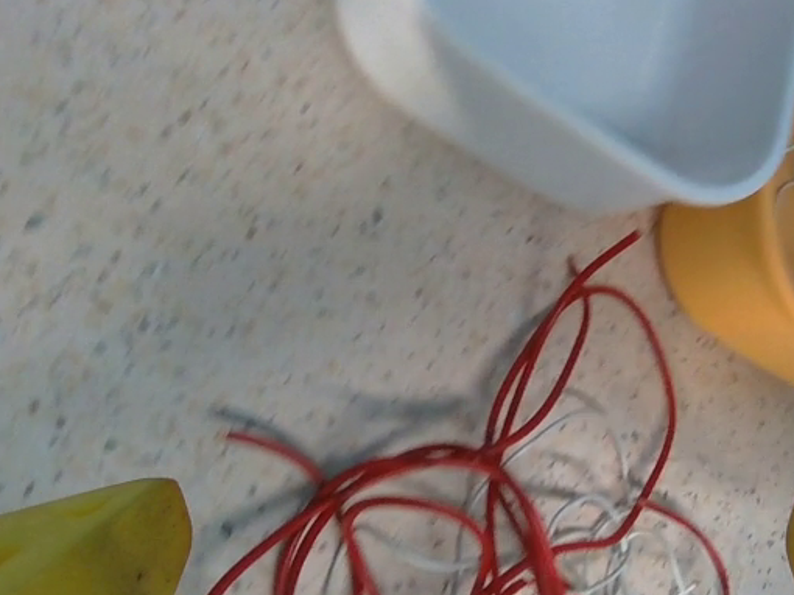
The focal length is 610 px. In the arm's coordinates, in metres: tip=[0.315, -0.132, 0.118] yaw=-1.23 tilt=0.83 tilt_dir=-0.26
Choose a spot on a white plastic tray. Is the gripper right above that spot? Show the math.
White plastic tray: at (614, 61)
Where the gripper would land: (304, 462)
Offset right in the picture ≈ 0.122 m
Offset up in the picture ≈ 0.165 m
Picture right, in the arm's axes = (cos(yaw), sin(yaw)) = (cos(-1.23), sin(-1.23)) = (0.334, -0.942)
Picture up, in the arm's axes = (-sin(yaw), cos(yaw)) = (0.942, 0.334)
Move = offset right × picture right + offset up × picture up = 0.122 × (0.334, -0.942) + 0.165 × (0.942, 0.334) = (0.196, -0.060) m
Target = tip + move = (0.315, -0.132) + (0.196, -0.060) = (0.511, -0.192) m
Length of the move = √(0.196² + (-0.060)²) = 0.205 m
Lined up (within 0.02 m)? 0.205 ≥ 0.02, so no
